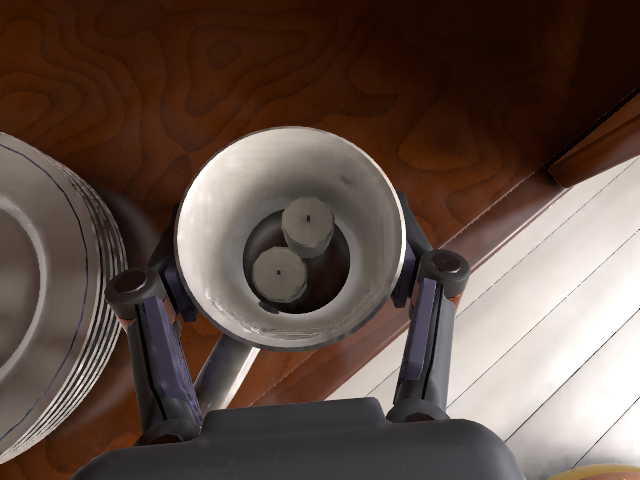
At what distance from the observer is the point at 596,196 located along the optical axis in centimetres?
68.4

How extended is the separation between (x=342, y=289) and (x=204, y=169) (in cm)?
8.5

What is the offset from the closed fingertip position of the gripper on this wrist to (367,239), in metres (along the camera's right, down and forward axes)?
(0.030, 0.003, -0.002)

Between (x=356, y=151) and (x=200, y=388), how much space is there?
3.47 inches

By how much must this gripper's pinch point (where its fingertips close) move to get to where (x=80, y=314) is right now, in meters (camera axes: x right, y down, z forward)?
(-0.103, 0.039, 0.022)

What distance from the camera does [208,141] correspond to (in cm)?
22.4

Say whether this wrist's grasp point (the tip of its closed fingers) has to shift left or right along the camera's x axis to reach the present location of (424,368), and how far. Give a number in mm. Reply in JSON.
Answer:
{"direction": "right", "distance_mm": 36}

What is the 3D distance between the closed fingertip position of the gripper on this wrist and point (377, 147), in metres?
0.12

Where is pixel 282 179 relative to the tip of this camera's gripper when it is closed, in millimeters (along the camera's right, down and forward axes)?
(-5, -22, 2)

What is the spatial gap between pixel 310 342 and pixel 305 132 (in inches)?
2.63

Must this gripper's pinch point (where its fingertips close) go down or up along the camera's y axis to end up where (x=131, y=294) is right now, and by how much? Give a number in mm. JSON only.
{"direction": "down", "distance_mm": 19}

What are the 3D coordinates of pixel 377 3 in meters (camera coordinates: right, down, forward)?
(0.044, -0.180, 0.252)

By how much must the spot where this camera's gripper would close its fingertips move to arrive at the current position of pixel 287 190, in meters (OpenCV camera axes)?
(-0.004, -0.019, 0.012)

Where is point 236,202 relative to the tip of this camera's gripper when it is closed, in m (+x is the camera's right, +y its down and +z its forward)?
(-0.023, -0.012, -0.003)

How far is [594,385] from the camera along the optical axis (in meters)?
0.61

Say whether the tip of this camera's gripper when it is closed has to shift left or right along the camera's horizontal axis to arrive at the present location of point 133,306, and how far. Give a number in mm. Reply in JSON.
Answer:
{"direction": "left", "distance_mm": 41}

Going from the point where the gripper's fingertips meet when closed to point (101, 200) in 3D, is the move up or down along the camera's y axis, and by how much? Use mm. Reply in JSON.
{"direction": "up", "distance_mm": 20}

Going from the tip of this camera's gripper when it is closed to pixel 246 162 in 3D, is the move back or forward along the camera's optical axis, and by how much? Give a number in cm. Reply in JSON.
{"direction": "back", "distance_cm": 1.9}

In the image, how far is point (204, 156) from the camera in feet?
0.73

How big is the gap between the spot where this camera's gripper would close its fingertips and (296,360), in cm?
9.7
